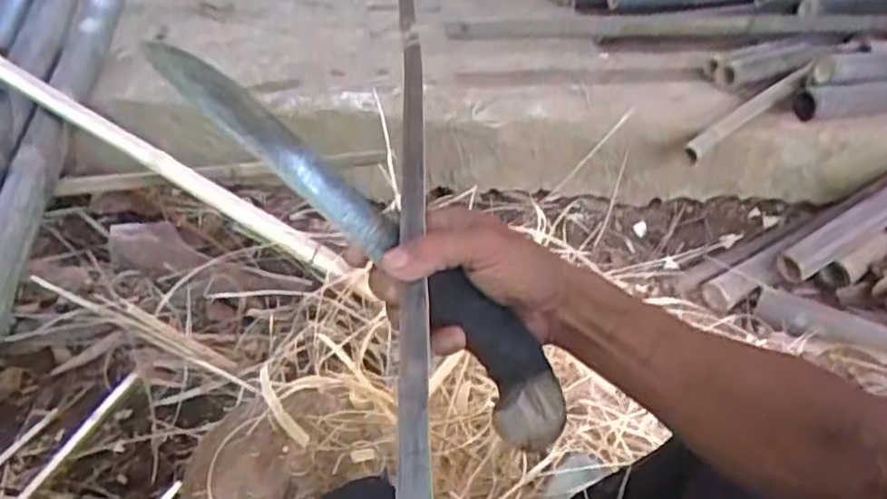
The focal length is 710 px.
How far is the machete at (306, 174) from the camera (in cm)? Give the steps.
Endpoints: (164, 42), (546, 448)
Real size: about 35.8 cm
Size in pixels = sqrt((546 - 164)^2 + (448 - 42)^2) = 557 px
Distance from the camera = focal length * real size / size in pixels = 710 * 35.8 / 557 = 45.6 cm
